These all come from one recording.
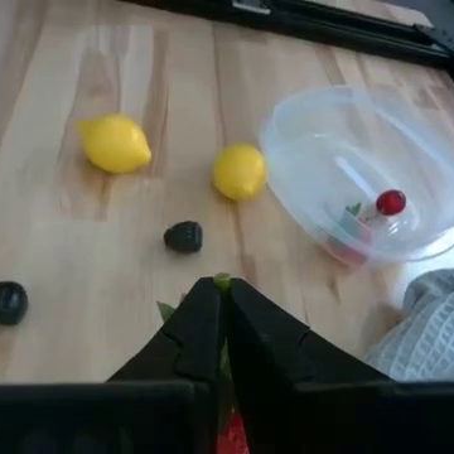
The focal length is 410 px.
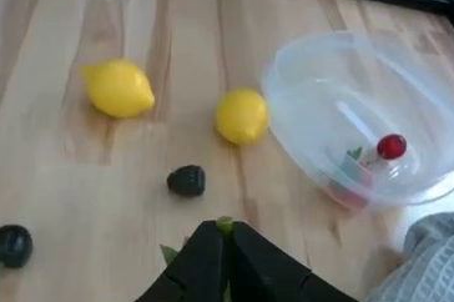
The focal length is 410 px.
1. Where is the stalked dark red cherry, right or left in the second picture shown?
left
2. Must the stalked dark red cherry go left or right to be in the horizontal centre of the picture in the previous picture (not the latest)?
right
